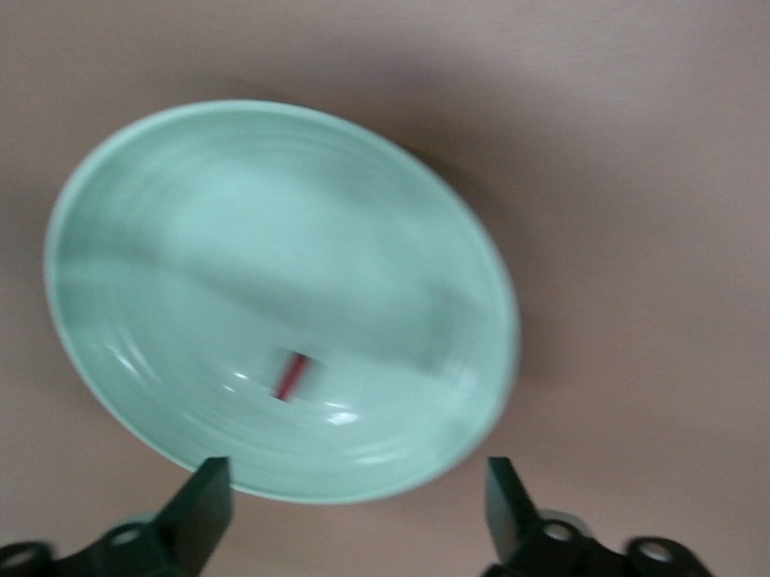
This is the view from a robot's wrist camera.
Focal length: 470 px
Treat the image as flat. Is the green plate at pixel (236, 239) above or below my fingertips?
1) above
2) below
1
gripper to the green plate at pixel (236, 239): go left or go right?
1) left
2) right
1
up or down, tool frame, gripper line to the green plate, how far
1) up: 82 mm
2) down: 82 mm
1
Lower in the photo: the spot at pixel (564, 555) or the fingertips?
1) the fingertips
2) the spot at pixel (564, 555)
2
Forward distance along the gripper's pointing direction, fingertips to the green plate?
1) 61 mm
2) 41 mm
2
